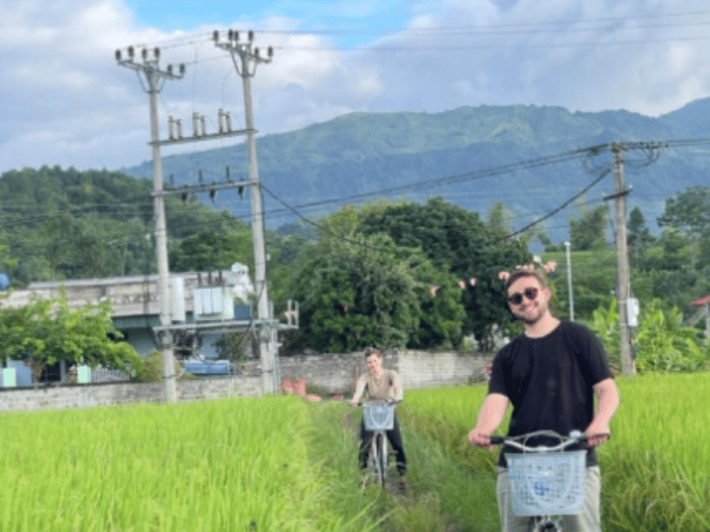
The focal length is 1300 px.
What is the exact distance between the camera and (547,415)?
6.30 meters

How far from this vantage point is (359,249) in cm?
5525

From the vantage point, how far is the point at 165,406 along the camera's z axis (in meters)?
20.0

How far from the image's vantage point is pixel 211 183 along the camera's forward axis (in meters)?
39.8

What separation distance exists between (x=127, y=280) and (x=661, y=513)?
6016 cm

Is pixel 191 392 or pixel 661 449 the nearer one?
pixel 661 449

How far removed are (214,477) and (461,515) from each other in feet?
17.2

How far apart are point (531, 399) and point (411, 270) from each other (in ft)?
164

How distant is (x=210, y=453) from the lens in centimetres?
889

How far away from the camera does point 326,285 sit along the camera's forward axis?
54078 millimetres

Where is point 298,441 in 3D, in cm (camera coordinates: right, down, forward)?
(-50, 156, 1163)

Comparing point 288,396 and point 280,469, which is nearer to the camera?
point 280,469

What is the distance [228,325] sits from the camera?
4208 cm

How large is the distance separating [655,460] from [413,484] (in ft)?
19.0

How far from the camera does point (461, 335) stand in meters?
60.9

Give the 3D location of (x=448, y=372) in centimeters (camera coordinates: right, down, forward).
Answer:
(411, 468, 5708)

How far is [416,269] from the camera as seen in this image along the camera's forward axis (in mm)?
57068

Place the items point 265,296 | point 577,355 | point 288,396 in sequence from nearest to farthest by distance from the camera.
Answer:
point 577,355, point 288,396, point 265,296

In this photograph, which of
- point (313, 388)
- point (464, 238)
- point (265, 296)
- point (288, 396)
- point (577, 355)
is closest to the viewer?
point (577, 355)

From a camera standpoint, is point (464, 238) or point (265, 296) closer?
point (265, 296)

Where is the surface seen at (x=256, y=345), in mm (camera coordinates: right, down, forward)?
(-4040, 3254, 53297)

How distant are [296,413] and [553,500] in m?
13.6

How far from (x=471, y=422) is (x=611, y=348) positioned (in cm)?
2530
